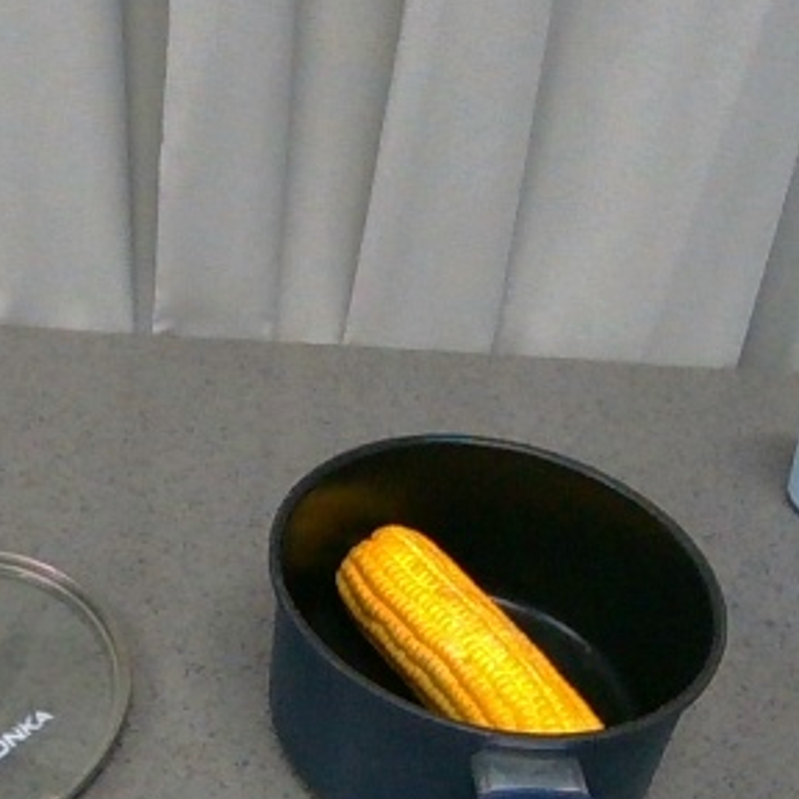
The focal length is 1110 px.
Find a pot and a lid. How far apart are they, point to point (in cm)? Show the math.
Pot: pixel (586, 564), depth ≈ 48.6 cm
Lid: pixel (12, 725), depth ≈ 44.7 cm
Difference in the image plane ≈ 25.1 cm
Depth difference = 48.6 - 44.7 = 3.9 cm
Straight-line distance = √(difference in the image plane² + depth difference²) = √(25.1² + 3.9²) = 25.4 cm
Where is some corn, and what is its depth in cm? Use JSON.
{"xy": [445, 633], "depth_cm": 42.1}
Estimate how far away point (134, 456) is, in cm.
61.3
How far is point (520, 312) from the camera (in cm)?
72.8
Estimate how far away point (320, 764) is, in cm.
41.2
